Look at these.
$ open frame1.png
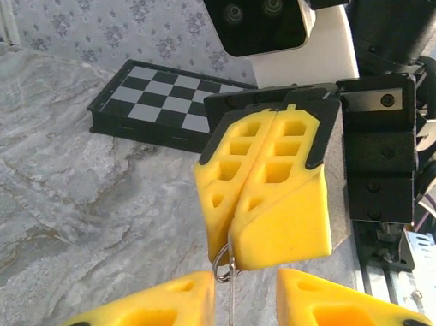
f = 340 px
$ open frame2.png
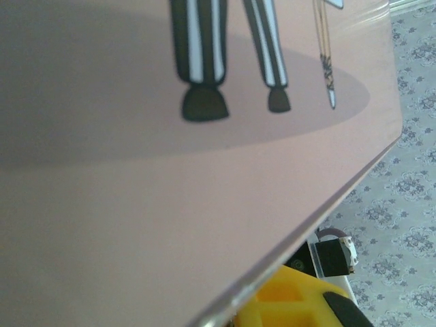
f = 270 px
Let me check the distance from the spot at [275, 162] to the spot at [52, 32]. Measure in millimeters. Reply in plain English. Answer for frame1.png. The distance from the spot at [275, 162] to the spot at [52, 32] is 789 millimeters.
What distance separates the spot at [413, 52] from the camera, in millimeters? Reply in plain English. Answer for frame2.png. The distance from the camera to the spot at [413, 52] is 582 millimeters.
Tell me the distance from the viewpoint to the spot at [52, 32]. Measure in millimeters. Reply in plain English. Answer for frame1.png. From where the picture was taken, the spot at [52, 32] is about 748 millimeters away.
